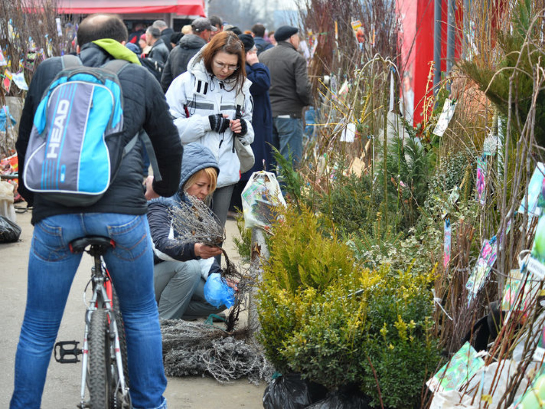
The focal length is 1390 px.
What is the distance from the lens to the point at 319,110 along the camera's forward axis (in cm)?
1631

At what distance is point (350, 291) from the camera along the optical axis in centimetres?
610

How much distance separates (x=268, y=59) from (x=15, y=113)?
3190 millimetres

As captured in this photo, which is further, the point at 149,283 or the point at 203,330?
the point at 203,330

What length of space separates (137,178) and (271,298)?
1.32 meters

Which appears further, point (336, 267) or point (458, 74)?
point (458, 74)

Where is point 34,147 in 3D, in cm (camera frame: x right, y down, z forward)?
(-85, -21, 500)

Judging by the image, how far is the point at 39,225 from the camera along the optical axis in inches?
204

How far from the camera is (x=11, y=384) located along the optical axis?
7.18m

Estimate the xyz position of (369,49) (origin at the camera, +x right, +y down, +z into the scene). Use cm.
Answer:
(104, -165, 1490)

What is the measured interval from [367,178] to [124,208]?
13.0 ft

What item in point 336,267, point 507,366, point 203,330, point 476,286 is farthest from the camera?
point 203,330

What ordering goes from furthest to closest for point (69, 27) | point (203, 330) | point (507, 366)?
point (69, 27) > point (203, 330) > point (507, 366)

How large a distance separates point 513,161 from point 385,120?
2344 mm

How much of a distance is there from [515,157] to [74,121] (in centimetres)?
164

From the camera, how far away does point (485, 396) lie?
13.5ft

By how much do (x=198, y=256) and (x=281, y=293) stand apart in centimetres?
149

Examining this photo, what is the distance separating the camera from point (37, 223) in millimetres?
5219

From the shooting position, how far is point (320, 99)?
18203 millimetres

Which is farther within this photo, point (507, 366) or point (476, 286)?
point (476, 286)

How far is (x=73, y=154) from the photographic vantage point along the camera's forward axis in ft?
15.9

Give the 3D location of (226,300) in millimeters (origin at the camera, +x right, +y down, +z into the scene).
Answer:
(-265, 557, 8047)

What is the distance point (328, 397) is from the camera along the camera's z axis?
5.93 m
